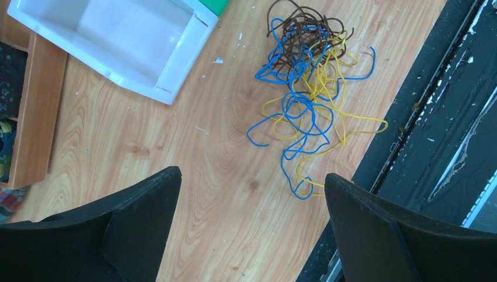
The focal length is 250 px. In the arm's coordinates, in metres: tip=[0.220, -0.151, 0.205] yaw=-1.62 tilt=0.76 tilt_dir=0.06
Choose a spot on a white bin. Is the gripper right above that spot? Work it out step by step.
White bin: pixel (137, 39)
Spot straight below the gripper: (268, 141)
Error right in the image ≈ -0.176 m
Error up in the image ≈ 0.133 m
Image right, in the arm's axes = (cos(yaw), sin(yaw)) = (cos(-1.62), sin(-1.62)) = (-0.049, -0.999)
Image up, in the arm's axes = (-sin(yaw), cos(yaw)) = (0.999, -0.049)
Move = error right × image right + error up × image up = -0.176 × (-0.049, -0.999) + 0.133 × (0.999, -0.049) = (0.141, 0.169) m
New position = tip + move = (0.220, -0.151) + (0.141, 0.169) = (0.361, 0.018) m
Distance to move = √(0.141² + 0.169²) = 0.220 m
Lined up (within 0.02 m)? 0.220 ≥ 0.02, so no
